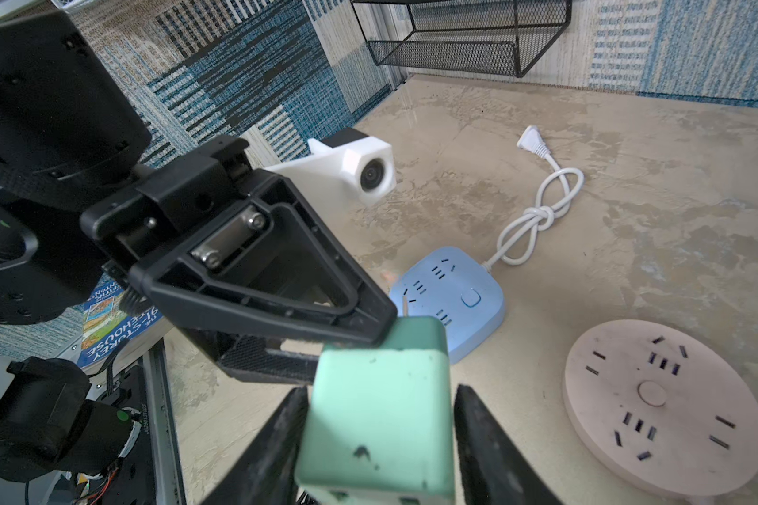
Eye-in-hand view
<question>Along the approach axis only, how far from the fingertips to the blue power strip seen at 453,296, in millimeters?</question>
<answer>About 176 millimeters.</answer>
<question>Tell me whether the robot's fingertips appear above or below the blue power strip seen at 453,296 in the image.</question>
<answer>In the image, the robot's fingertips are below the blue power strip seen at 453,296.</answer>
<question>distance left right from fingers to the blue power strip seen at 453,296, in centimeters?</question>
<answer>6.9 centimeters to the right to line up with the blue power strip seen at 453,296.</answer>
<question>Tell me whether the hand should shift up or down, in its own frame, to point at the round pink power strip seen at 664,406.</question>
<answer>To aim directly at the round pink power strip seen at 664,406, the end effector must shift, in its own frame, down.</answer>
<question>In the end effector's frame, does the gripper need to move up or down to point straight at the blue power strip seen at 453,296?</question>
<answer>In the gripper frame, the vertical direction toward the blue power strip seen at 453,296 is down.</answer>
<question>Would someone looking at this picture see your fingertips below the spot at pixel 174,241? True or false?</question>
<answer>True.</answer>
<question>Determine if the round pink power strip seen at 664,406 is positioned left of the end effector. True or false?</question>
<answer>False.</answer>
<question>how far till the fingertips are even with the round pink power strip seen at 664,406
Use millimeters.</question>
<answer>Something like 66 millimeters.</answer>
